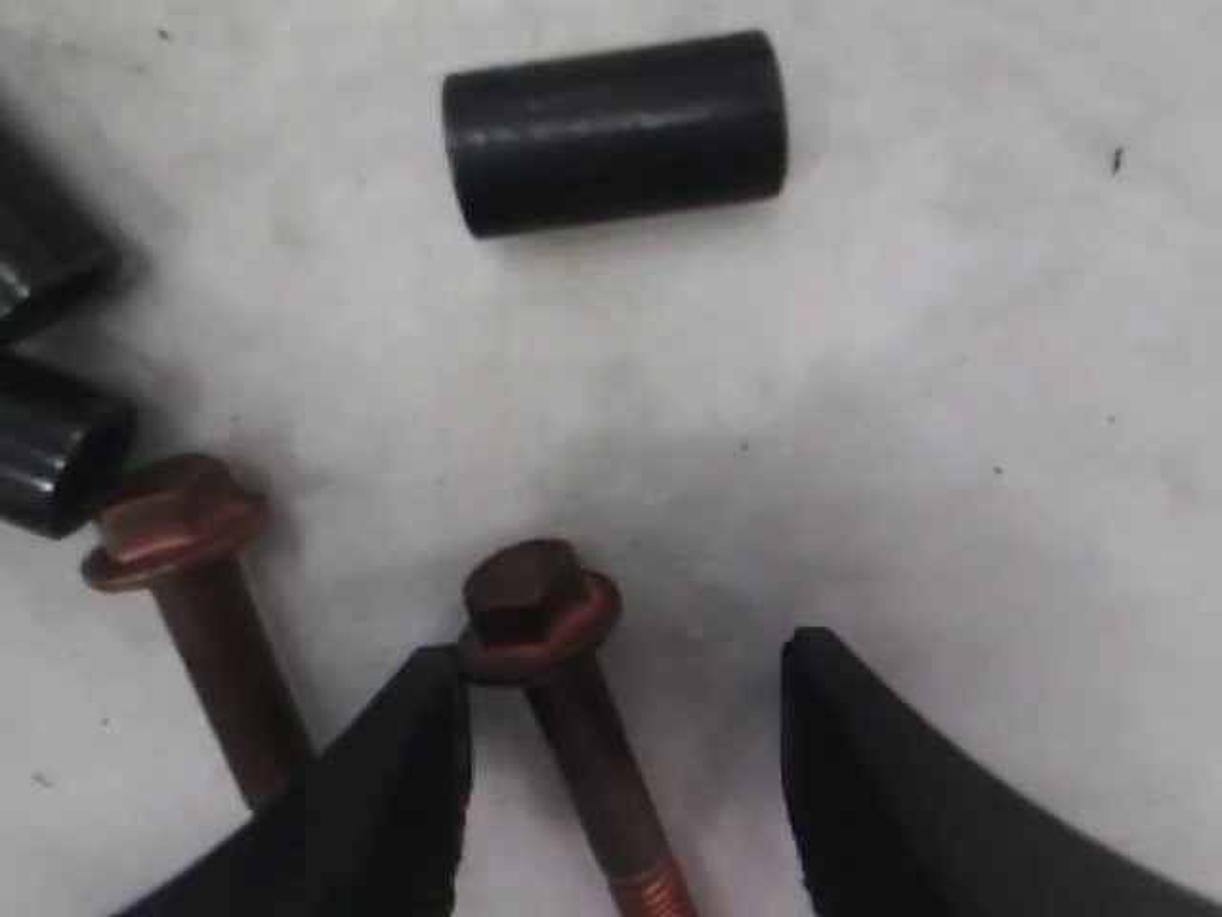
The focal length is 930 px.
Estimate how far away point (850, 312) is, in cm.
10.8
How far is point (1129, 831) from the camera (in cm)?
13.1
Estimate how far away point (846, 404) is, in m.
0.11
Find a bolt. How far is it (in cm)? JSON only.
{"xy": [176, 520], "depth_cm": 10.1}
